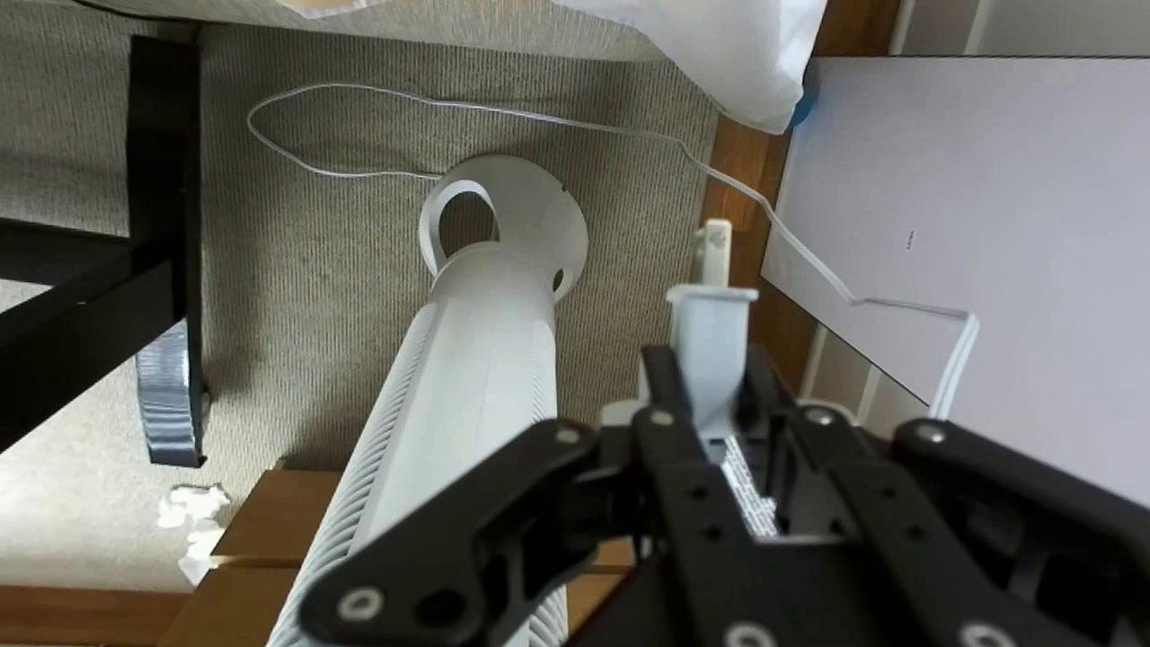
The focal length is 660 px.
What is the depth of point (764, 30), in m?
0.48
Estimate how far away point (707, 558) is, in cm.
8.2
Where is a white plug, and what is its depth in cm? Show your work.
Pixel: (710, 327)
Endpoints: (670, 332), (747, 346)
Span in pixels = √((747 - 670)² + (346 - 332)²) = 78 px
True span ≈ 1.8 cm
Distance from the camera = focal length × true span / span in pixels = 660 × 1.8 / 78 = 15.2 cm
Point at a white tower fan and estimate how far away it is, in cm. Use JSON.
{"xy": [476, 359], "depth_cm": 49.7}
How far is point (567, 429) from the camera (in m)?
0.12
